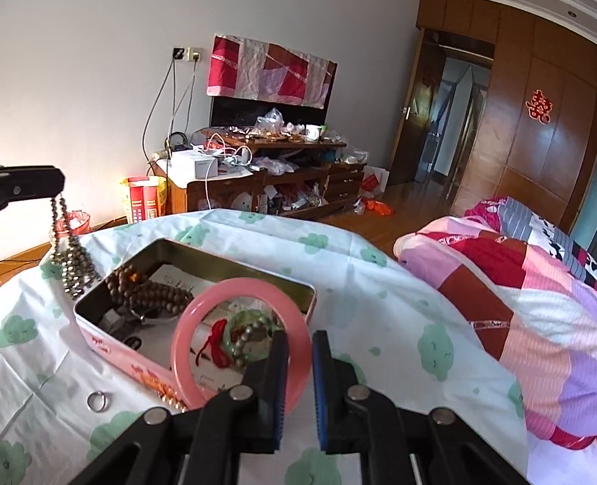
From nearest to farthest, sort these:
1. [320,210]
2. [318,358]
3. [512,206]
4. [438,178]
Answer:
[318,358] → [512,206] → [320,210] → [438,178]

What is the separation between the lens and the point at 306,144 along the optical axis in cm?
150.7

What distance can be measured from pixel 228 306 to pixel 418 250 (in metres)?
0.476

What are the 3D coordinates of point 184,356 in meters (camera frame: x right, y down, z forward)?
(-0.056, 0.055, 0.120)

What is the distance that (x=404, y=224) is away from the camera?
2326mm

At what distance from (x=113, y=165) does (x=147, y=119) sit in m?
0.307

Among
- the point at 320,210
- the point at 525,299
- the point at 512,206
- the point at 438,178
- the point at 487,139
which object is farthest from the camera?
the point at 438,178

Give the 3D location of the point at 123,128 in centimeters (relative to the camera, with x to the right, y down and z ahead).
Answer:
(-90.8, -62.3, 117.4)

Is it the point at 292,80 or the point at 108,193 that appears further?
the point at 292,80

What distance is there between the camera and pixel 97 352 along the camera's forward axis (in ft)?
0.649

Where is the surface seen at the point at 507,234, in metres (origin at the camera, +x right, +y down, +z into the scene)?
(0.905, -0.059, 0.967)

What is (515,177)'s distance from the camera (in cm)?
211.9

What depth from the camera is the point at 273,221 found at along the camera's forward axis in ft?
1.535

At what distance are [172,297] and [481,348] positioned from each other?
0.348 meters

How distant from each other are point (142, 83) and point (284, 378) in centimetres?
158.4

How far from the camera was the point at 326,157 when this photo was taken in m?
1.858

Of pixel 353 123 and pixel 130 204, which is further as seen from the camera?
pixel 353 123

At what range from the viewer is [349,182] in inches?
80.81

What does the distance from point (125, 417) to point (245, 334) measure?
0.431 feet

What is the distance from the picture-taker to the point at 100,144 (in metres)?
1.119

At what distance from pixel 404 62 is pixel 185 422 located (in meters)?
3.349

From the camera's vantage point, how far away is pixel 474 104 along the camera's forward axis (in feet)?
10.981

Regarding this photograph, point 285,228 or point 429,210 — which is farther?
point 429,210
